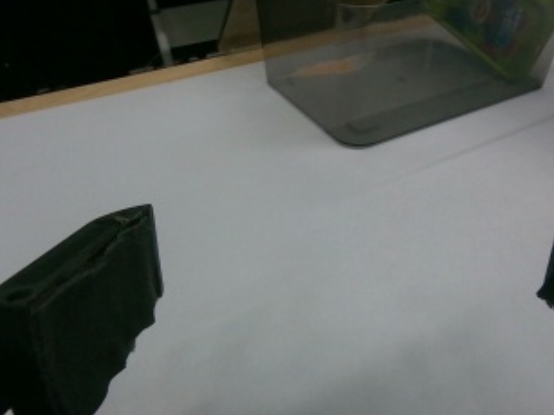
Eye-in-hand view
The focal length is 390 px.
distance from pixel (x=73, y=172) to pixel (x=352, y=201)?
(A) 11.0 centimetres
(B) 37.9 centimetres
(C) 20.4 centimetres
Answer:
(C)
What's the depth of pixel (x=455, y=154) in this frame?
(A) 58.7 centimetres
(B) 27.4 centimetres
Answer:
(B)
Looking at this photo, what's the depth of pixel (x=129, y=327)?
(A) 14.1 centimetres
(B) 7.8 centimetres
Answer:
(B)
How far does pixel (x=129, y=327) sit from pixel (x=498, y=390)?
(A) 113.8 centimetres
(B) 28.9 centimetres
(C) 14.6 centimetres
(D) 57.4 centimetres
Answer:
(C)
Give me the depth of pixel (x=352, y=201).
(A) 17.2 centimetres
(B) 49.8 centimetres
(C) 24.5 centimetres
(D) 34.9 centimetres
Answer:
(C)
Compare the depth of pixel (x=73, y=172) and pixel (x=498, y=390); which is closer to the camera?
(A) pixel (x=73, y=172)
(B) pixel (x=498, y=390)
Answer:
(B)
